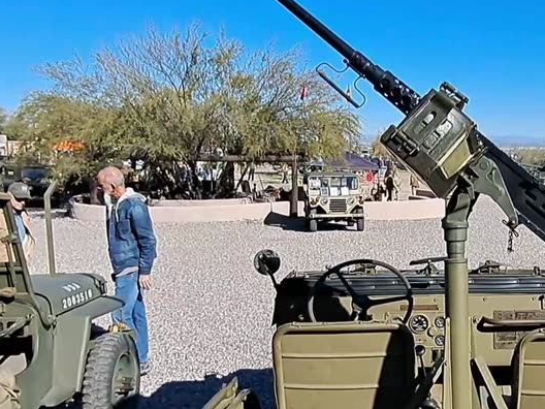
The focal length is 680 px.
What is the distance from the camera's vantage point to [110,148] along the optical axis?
23.6 meters

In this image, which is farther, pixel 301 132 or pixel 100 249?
pixel 301 132

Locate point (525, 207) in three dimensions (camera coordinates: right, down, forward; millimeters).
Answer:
(1245, 9, 3216)

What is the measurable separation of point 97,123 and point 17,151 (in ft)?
22.3

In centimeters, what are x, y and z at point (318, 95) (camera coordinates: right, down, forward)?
(163, -373, 2377)

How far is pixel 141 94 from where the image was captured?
2385 centimetres

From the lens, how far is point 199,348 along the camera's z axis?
729 cm

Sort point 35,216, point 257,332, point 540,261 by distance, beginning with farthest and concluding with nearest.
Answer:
point 35,216 → point 540,261 → point 257,332

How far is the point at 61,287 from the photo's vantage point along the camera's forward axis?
513 cm

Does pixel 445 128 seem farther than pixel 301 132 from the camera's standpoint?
No

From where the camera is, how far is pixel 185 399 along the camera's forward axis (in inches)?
226

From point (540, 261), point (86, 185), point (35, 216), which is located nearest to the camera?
point (540, 261)

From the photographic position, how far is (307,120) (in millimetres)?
23434

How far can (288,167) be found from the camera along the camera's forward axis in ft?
102

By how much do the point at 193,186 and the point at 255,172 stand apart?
11.5m

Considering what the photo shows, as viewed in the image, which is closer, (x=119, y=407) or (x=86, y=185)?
(x=119, y=407)

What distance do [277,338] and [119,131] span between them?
67.8 ft

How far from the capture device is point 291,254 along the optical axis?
13.7 metres

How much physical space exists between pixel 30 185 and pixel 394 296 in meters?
23.1

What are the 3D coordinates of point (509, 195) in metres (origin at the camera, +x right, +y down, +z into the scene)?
(1.12, -0.04, 3.11)

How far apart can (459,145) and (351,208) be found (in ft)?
50.0

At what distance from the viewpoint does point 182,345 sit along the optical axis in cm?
750

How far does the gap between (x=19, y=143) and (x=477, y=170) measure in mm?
27067
